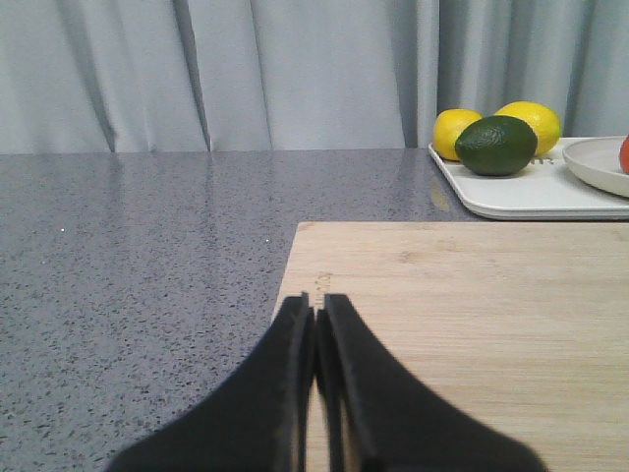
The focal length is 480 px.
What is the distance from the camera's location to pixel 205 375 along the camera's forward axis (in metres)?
0.243

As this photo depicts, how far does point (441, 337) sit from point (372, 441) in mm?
191

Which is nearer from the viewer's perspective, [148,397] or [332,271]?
[148,397]

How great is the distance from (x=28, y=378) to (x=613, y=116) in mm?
739

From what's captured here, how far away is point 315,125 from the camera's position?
2.219 ft

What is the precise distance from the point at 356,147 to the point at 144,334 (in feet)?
1.529

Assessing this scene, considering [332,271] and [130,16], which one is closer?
[332,271]

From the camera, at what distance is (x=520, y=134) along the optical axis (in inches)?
19.73

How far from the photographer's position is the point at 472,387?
20.9 cm

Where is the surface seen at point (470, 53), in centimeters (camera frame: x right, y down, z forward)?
(21.0, -21.7, 65.6)

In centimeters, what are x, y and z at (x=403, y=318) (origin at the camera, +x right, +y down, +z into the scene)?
(4.7, 5.6, 25.8)

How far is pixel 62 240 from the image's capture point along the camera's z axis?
0.413 meters

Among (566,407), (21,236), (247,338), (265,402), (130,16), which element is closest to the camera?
(265,402)

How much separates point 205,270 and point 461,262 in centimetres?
17.9

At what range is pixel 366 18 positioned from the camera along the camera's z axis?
0.622 m

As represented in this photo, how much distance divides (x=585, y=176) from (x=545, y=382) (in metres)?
0.327

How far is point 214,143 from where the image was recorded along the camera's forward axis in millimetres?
683

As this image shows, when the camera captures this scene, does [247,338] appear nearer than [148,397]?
No

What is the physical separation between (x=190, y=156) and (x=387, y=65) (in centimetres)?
29.6

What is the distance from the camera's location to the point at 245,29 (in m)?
0.622

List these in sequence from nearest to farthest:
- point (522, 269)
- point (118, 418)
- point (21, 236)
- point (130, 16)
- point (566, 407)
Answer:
point (566, 407), point (118, 418), point (522, 269), point (21, 236), point (130, 16)

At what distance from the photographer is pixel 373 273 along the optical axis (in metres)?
0.304

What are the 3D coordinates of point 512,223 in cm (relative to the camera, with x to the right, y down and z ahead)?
(15.3, 0.7, 37.5)
